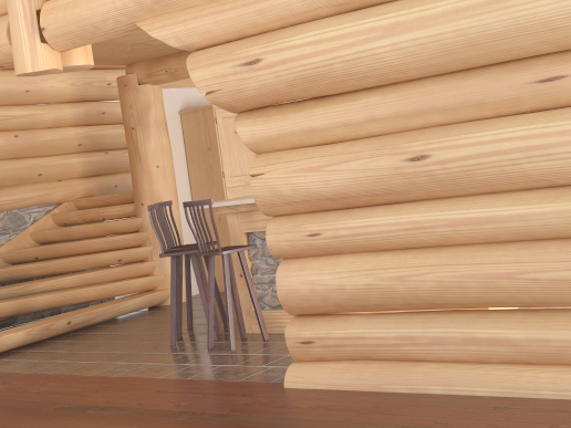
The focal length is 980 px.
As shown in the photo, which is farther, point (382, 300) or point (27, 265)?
point (27, 265)

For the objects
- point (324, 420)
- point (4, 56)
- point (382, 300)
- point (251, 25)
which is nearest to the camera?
point (324, 420)

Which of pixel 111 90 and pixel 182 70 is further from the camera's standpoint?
pixel 111 90

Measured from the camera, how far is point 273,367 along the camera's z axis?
7586 millimetres

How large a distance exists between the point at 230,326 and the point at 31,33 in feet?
9.93

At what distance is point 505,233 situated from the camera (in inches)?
232

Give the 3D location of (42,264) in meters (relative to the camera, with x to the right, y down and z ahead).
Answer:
(-2.91, 0.61, 11.67)

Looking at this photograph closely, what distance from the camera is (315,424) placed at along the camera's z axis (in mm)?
5835

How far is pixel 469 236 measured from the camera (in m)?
6.03

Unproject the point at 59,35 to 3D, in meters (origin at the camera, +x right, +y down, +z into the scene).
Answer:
(-1.88, -1.48, 8.00)

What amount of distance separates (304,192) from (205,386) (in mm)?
1682

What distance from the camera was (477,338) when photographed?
606cm

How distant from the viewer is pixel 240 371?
300 inches

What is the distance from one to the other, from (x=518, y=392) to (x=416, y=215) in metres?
1.21

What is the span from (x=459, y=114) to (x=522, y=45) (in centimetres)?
61

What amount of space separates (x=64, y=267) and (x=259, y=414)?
20.1 feet

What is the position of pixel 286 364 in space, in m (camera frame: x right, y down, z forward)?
(0.00, 1.15, 7.65)

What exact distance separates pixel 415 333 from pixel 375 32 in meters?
1.91

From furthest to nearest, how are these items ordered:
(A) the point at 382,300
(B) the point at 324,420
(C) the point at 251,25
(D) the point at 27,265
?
(D) the point at 27,265 > (C) the point at 251,25 > (A) the point at 382,300 > (B) the point at 324,420

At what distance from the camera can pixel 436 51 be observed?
19.5 ft

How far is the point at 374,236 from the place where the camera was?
6.40 m

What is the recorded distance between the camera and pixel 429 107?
20.1 ft
